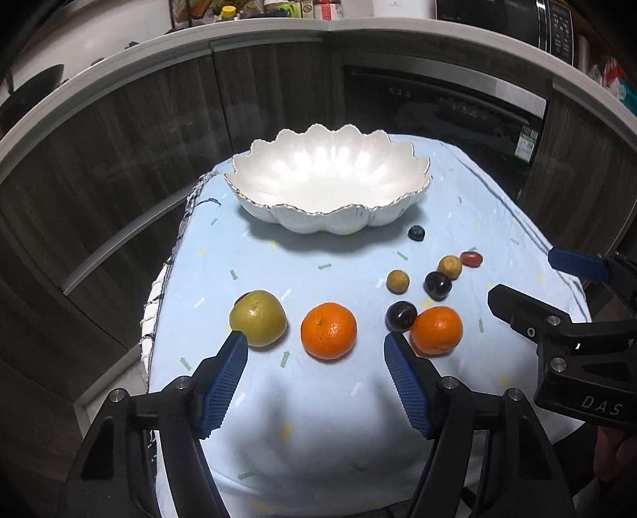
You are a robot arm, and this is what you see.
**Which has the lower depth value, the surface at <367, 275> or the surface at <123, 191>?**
The surface at <367, 275>.

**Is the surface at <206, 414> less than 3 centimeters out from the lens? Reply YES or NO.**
NO.

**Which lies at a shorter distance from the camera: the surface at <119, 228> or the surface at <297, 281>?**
The surface at <297, 281>.

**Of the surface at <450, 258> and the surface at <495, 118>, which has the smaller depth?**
The surface at <450, 258>.

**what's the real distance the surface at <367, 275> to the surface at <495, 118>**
Roughly 53.2 centimeters.

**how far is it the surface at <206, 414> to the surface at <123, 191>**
Roughly 56.9 centimeters.

